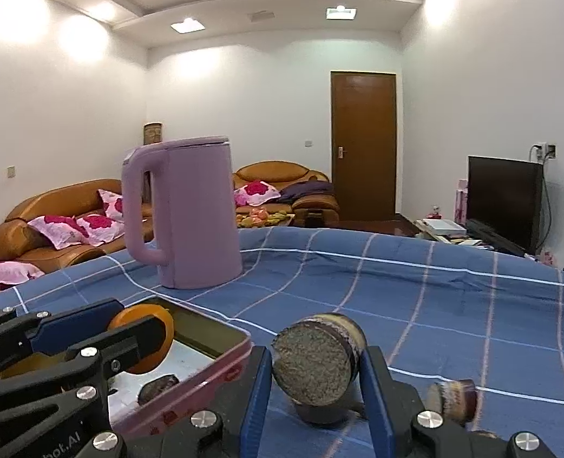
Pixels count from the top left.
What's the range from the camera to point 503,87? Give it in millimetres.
1607
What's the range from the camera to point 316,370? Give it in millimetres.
109
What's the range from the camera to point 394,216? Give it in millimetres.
4418
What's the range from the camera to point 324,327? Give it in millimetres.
113
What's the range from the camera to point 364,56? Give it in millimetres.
4019
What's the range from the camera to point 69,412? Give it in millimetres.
70
